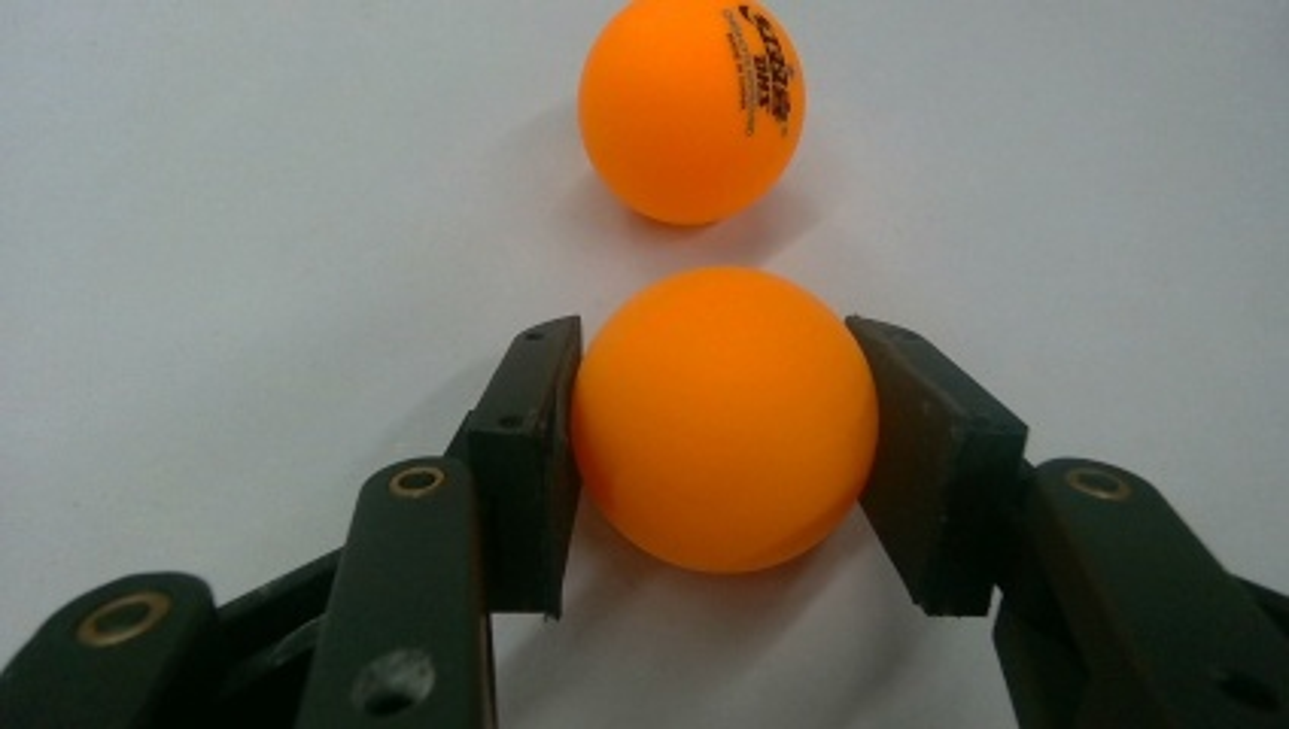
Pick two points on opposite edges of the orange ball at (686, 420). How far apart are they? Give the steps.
Physical span: about 3.8 cm
Endpoints: (573, 420), (877, 420)
Span in pixels = 877 - 573 = 304 px
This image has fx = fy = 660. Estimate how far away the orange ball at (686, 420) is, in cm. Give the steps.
Depth = focal length * physical span / span in pixels = 660 * 3.8 / 304 = 8.2 cm
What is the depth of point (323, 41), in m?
0.158
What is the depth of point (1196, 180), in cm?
13.8
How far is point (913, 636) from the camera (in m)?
0.094
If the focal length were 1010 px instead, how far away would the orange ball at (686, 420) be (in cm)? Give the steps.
Depth = focal length * physical span / span in pixels = 1010 * 3.8 / 304 = 12.6 cm
